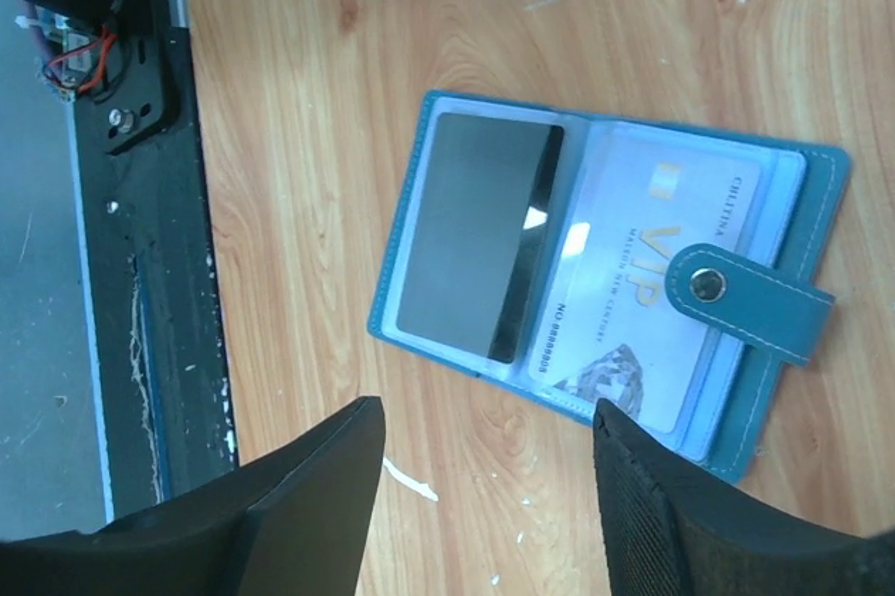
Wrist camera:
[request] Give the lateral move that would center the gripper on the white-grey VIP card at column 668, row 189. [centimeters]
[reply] 5.6 cm to the right
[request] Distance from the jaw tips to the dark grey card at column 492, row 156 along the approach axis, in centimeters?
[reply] 11.0 cm
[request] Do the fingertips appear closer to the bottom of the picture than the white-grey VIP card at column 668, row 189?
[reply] yes
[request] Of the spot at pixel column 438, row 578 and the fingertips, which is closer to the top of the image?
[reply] the fingertips
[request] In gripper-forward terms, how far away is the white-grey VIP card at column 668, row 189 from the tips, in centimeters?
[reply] 7.5 cm
